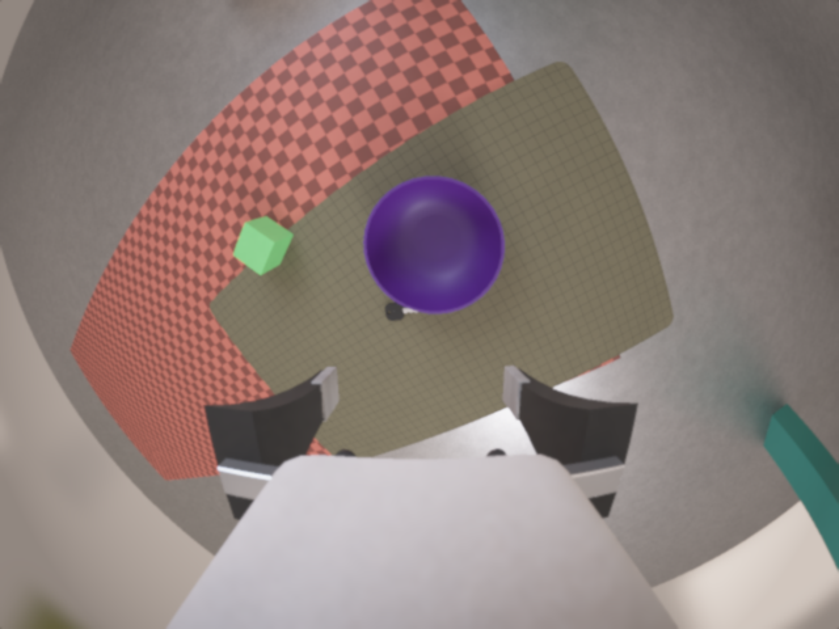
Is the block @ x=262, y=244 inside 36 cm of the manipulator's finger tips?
Yes.
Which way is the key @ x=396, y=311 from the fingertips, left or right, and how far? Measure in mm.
29 mm to the left, more or less.
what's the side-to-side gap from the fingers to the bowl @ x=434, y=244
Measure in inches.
Maybe 0.6 in to the right.
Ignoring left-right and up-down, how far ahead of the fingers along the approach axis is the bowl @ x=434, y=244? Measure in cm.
21.1 cm.
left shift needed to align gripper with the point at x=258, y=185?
Yes.
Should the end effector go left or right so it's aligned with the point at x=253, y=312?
Left!
